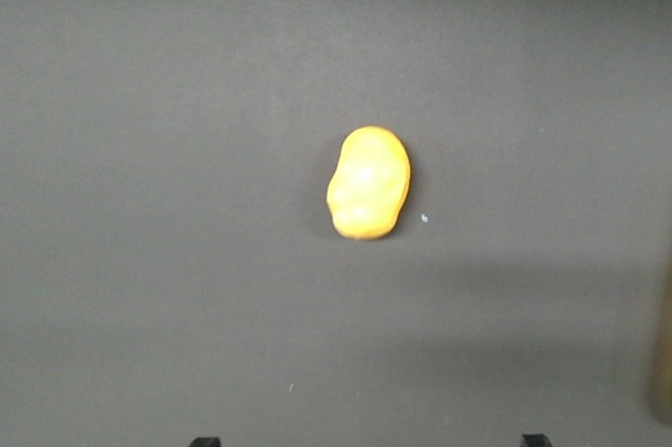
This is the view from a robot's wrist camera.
Prompt: How far into the scene is the potato @ 370,183, counting from the camera (mm)?
Response: 404 millimetres

Prompt: Length of the potato @ 370,183 (mm)?
Response: 93 millimetres

Prompt: What's the minimum gripper opening that fits around the potato @ 370,183 (mm)?
Response: 62 millimetres

